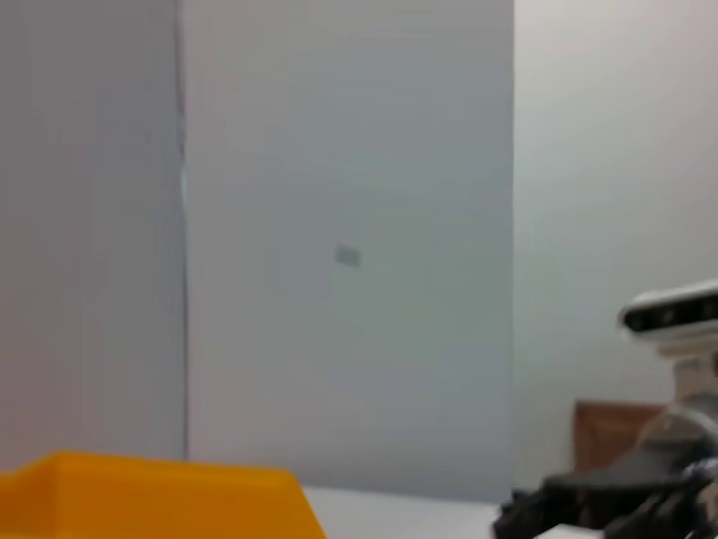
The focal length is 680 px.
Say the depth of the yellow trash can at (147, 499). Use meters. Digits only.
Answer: 0.48
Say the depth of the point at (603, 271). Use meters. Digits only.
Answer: 2.22
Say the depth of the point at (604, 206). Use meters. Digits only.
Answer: 2.19
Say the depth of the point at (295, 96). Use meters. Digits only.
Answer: 0.82
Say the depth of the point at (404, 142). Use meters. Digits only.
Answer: 0.82
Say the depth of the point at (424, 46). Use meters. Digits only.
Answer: 0.82
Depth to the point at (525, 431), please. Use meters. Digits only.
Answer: 2.46
